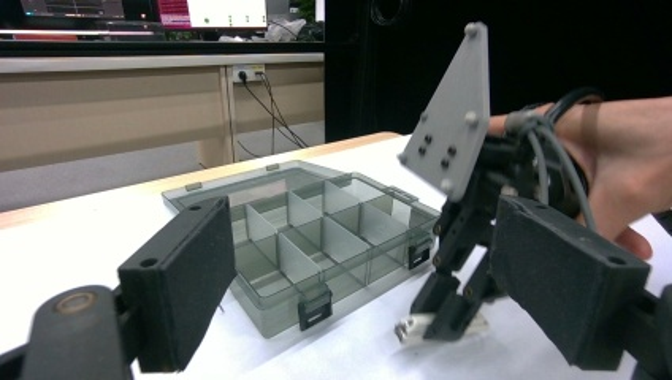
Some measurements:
> Guess how far the spot at x=555, y=54 is from the lens. Use millimeters.
Looks like 752 millimetres.
> Which is closer to the camera if you compare the spot at x=78, y=111 and the spot at x=612, y=124?
The spot at x=612, y=124 is in front.
> how far away is the spot at x=61, y=231 from the camera in this shot
Use millimeters.
I'd estimate 354 millimetres.
> How far is the spot at x=61, y=231 away from the spot at x=241, y=48 (millimeters)?
approx 1164 millimetres
> camera to the spot at x=241, y=48 distance pls
Use millimeters.
Around 1347 millimetres.
> Is it the case that the spot at x=563, y=206 is closer to the camera than the spot at x=236, y=216? (Y/N)
Y
> How far from the spot at x=236, y=216 is the spot at x=563, y=206 (millimeters)?
Somewhere around 269 millimetres.
